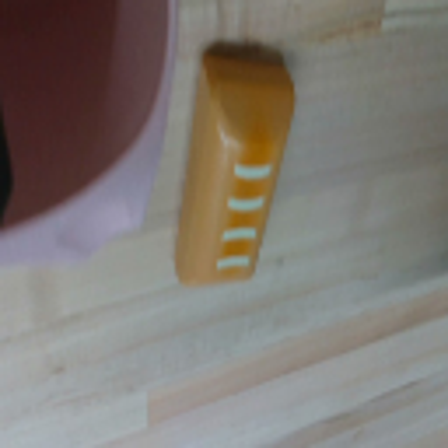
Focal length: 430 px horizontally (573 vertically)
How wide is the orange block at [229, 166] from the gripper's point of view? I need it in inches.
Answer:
1.7 inches.
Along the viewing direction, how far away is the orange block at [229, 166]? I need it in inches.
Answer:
8.1 inches.
